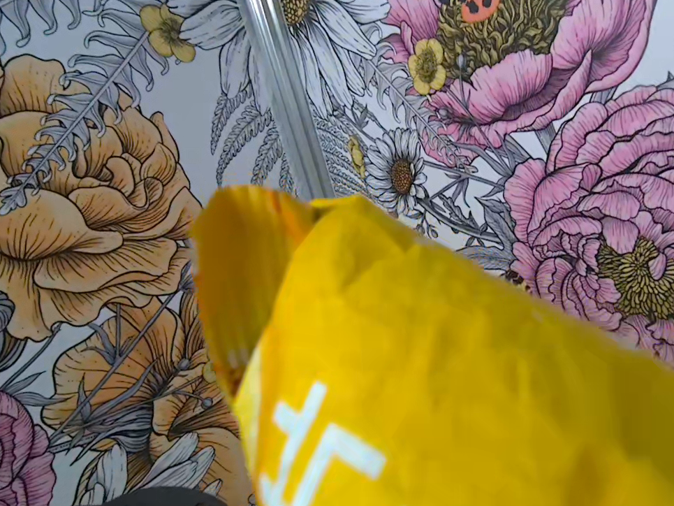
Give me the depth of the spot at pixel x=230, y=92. Roughly 70.1 centimetres from the viewpoint.
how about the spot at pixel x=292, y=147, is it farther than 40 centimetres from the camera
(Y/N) Y
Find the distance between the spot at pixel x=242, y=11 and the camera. It's 70.2 centimetres away.
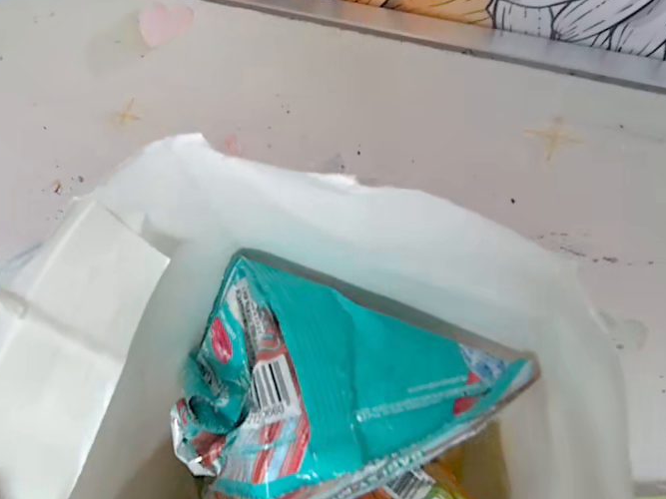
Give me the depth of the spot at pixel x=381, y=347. Roughly 21.8 centimetres from the viewpoint.
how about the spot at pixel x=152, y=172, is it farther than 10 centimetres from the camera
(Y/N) Y
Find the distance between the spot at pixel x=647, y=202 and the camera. It's 45.7 centimetres away.
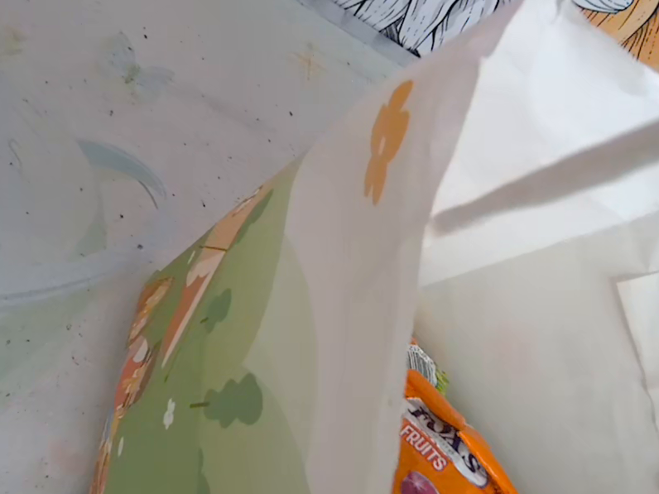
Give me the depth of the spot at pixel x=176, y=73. Roughly 38.6 centimetres from the viewpoint.
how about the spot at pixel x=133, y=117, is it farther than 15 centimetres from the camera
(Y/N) Y
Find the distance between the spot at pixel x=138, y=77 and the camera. It's 36.8 centimetres away.
